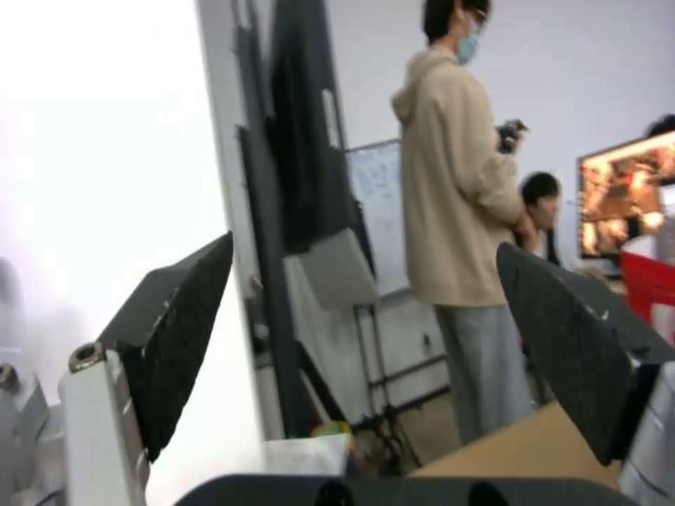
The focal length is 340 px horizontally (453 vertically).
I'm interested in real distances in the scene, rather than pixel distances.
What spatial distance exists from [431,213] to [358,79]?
200.6 centimetres

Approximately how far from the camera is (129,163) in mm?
587

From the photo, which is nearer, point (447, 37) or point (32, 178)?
point (32, 178)

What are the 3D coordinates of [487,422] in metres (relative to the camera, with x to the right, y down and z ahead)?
(0.523, 0.439, 1.175)

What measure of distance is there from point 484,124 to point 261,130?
0.720 meters

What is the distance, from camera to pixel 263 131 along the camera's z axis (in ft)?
2.619

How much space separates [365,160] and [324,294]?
1193 mm

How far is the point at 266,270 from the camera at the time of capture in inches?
31.60

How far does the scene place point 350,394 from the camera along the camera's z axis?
112.44 inches

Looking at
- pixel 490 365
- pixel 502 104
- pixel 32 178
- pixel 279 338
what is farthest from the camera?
pixel 502 104

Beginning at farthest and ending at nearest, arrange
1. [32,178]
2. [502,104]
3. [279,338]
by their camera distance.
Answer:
[502,104] → [279,338] → [32,178]

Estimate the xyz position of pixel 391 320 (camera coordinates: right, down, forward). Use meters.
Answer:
(0.455, 0.413, 2.869)

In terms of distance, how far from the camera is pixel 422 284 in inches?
49.71

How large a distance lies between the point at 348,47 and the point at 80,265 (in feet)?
9.068

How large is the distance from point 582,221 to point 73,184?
188.6 cm

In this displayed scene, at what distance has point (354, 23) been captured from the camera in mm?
2924

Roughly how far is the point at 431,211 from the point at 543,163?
2.492 m

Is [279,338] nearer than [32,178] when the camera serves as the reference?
No

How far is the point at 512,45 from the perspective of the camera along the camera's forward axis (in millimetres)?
3045

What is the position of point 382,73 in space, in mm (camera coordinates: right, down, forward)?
(391, -1188, 2960)

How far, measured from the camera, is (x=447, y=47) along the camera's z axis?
1.237m

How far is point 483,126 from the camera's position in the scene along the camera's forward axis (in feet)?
3.560

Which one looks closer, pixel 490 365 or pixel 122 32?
pixel 122 32
